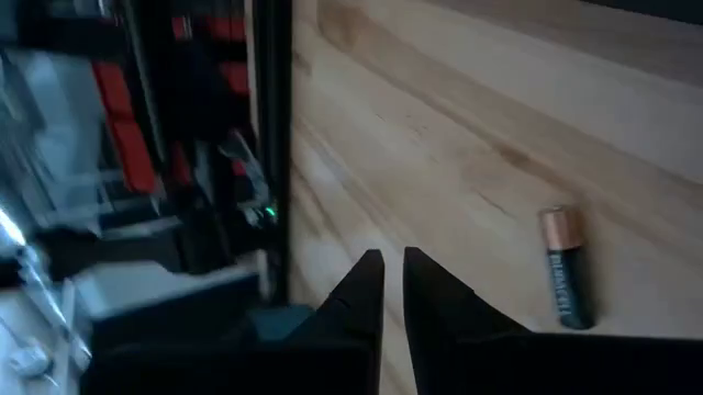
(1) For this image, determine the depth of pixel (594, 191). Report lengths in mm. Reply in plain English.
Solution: The distance from the camera to pixel (594, 191) is 133 millimeters.
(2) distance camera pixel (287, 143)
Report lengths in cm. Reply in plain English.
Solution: The distance from the camera to pixel (287, 143) is 46.5 centimeters.
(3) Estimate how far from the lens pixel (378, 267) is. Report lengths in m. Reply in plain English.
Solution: The distance from the camera to pixel (378, 267) is 0.089 meters.
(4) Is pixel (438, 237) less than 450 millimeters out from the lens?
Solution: Yep.
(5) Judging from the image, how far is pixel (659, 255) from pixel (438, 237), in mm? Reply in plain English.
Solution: distance from pixel (659, 255) to pixel (438, 237) is roughly 117 millimeters
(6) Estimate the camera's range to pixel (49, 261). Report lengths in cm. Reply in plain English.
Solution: Pixel (49, 261) is at a depth of 52.0 centimeters.
